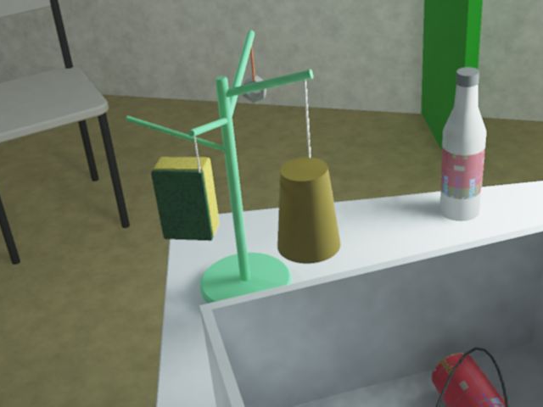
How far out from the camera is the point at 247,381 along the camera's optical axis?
0.844 meters

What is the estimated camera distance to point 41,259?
2493 millimetres

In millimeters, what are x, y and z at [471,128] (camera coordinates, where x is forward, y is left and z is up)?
(1097, -283, 106)

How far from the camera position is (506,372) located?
0.903 meters

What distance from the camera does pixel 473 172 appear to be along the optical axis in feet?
3.709

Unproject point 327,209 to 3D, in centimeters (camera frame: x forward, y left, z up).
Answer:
(93.4, -6.7, -0.7)

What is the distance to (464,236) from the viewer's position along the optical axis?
114.2 centimetres

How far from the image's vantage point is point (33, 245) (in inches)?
101.13

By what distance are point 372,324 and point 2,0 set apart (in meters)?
2.055

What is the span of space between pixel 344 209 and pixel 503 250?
15.93 inches

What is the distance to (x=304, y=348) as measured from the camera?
2.761 ft

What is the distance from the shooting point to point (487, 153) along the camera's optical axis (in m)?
2.853

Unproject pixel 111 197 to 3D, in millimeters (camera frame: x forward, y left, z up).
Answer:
(2793, 586, 20)

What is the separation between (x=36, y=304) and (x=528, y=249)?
1765mm

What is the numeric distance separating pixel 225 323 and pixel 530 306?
0.368m

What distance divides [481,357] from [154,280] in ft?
5.095

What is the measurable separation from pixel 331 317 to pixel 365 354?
0.252ft

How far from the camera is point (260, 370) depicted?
2.759ft
